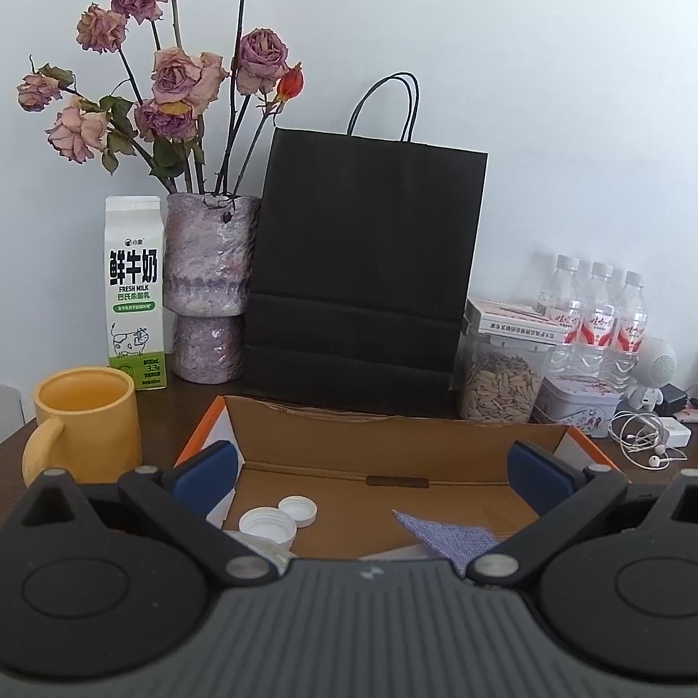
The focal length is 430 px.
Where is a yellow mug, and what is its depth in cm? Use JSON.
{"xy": [87, 432], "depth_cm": 26.6}
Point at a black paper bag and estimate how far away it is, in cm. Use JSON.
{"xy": [361, 263], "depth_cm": 48.1}
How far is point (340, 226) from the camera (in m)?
0.472
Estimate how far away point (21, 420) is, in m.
0.669
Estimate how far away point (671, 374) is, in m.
0.561
